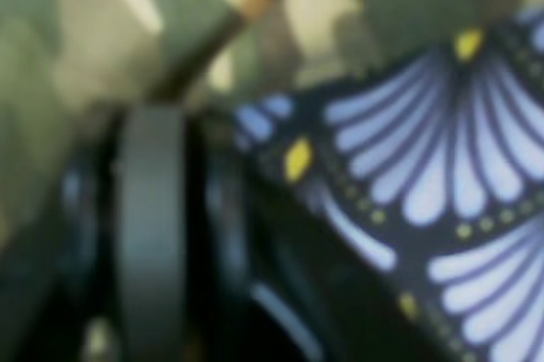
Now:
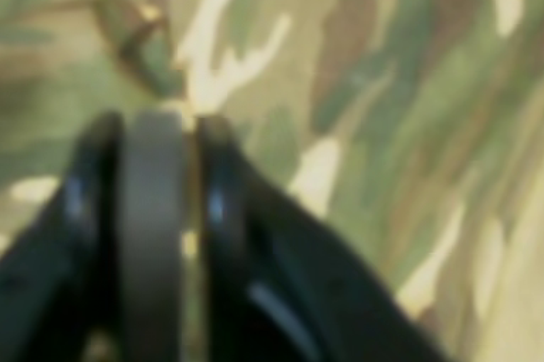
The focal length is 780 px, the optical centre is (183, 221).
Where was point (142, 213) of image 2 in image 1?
moved
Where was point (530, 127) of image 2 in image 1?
out of view
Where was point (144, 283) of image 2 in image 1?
moved
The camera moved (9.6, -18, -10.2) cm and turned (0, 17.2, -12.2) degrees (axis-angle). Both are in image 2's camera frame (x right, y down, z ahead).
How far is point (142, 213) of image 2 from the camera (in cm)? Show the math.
In image 1: it moved, so can't triangulate
Estimated depth: about 9.1 cm
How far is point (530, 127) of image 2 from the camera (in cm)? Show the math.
In image 1: out of view, so can't triangulate
Estimated depth: about 18.3 cm
